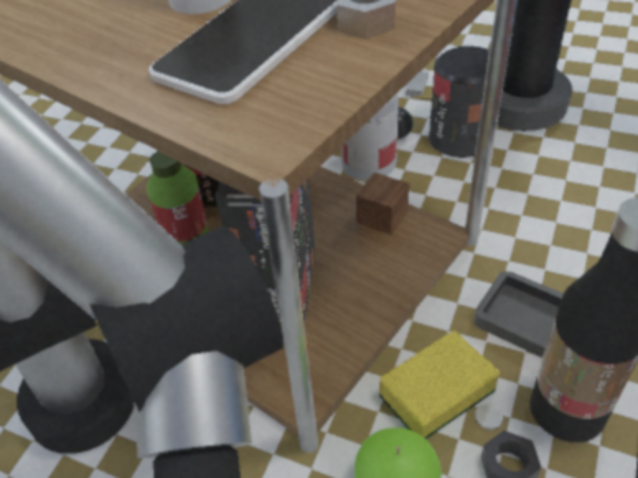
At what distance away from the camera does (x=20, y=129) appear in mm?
312

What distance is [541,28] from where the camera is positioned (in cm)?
76.9

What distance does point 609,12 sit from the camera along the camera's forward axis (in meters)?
1.020

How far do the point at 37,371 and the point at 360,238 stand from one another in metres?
0.348

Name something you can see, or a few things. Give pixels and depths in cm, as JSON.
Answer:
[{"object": "can", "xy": [457, 99], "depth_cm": 76.0}, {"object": "bottle", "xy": [602, 327], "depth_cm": 47.2}, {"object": "block", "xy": [383, 203], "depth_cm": 69.6}]

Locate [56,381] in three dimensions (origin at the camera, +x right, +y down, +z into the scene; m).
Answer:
(-0.212, 0.116, 0.537)

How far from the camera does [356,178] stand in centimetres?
80.7

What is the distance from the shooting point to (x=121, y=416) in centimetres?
58.6

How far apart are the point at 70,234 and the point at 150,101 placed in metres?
0.141

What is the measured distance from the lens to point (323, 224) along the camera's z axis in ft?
2.419

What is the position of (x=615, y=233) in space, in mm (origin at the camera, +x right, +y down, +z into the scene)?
(180, -4, 436)

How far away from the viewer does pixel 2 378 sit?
640 millimetres

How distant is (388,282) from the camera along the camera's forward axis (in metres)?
0.678

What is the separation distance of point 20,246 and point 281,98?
18.3cm
